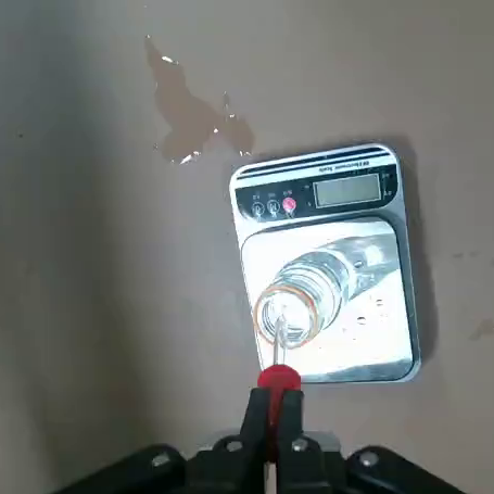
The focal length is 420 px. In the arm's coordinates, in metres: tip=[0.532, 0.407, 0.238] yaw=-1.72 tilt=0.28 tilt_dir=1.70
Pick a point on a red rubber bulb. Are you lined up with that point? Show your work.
Red rubber bulb: pixel (280, 378)
Spot straight below the gripper: (358, 283)
Error right in the image ≈ -0.001 m
Error up in the image ≈ 0.009 m, ignoring height (the point only appears below the landing spot because of the viewpoint)
Image right, in the arm's axes = (cos(yaw), sin(yaw)) = (cos(-1.72), sin(-1.72)) = (-0.149, -0.989)
Image up, in the arm's axes = (-sin(yaw), cos(yaw)) = (0.989, -0.149)
Move = error right · image right + error up · image up = -0.001 · (-0.149, -0.989) + 0.009 · (0.989, -0.149) = (0.009, 0.000) m
Goal = tip + move = (0.532, 0.407) + (0.009, 0.000) = (0.541, 0.407) m
Distance to move = √(0.009² + 0.000²) = 0.009 m
Lined up (within 0.02 m)? 0.009 < 0.02, so yes
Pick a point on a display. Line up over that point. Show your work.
Display: pixel (346, 192)
Spot straight below the gripper: (358, 283)
Error right in the image ≈ -0.013 m
Error up in the image ≈ 0.074 m
Image right, in the arm's axes = (cos(yaw), sin(yaw)) = (cos(-1.72), sin(-1.72)) = (-0.149, -0.989)
Image up, in the arm's axes = (-sin(yaw), cos(yaw)) = (0.989, -0.149)
Move = error right · image right + error up · image up = -0.013 · (-0.149, -0.989) + 0.074 · (0.989, -0.149) = (0.075, 0.002) m
Goal = tip + move = (0.532, 0.407) + (0.075, 0.002) = (0.607, 0.409) m
Distance to move = √(0.075² + 0.002²) = 0.075 m
Lined up before moving (within 0.02 m)? 0.075 ≥ 0.02, so no
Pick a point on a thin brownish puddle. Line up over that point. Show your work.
Thin brownish puddle: pixel (193, 114)
Spot straight below the gripper: (358, 283)
Error right in the image ≈ -0.160 m
Error up in the image ≈ 0.145 m
Image right, in the arm's axes = (cos(yaw), sin(yaw)) = (cos(-1.72), sin(-1.72)) = (-0.149, -0.989)
Image up, in the arm's axes = (-sin(yaw), cos(yaw)) = (0.989, -0.149)
Move = error right · image right + error up · image up = -0.160 · (-0.149, -0.989) + 0.145 · (0.989, -0.149) = (0.167, 0.137) m
Goal = tip + move = (0.532, 0.407) + (0.167, 0.137) = (0.699, 0.544) m
Distance to move = √(0.167² + 0.137²) = 0.216 m
Lined up before moving (within 0.02 m)? 0.216 ≥ 0.02, so no
